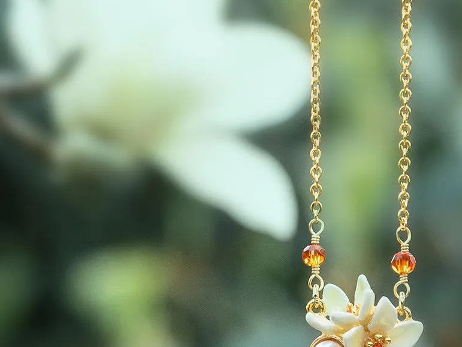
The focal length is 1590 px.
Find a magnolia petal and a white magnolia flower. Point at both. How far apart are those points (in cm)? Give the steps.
Magnolia petal: pixel (233, 179), depth ≈ 36.8 cm
White magnolia flower: pixel (162, 69), depth ≈ 37.4 cm
Gap across the image ≈ 3.1 cm
Depth gap = 37.4 - 36.8 = 0.6 cm
Total distance = √(gap across the image² + depth gap²) = √(3.1² + 0.6²) = 3.2 cm
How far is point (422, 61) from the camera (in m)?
0.49
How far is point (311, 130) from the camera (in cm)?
50.4
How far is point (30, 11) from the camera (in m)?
0.39
